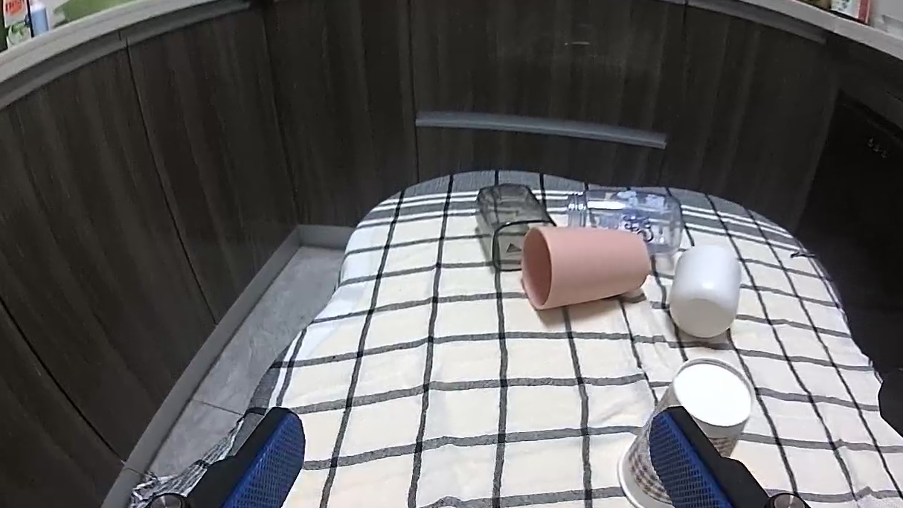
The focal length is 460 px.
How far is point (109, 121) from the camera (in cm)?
53.6
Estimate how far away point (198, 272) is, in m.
0.849
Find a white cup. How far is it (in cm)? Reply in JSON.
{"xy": [707, 276], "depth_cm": 36.1}
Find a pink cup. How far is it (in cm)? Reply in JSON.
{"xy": [570, 266], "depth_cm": 37.6}
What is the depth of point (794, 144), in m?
0.856
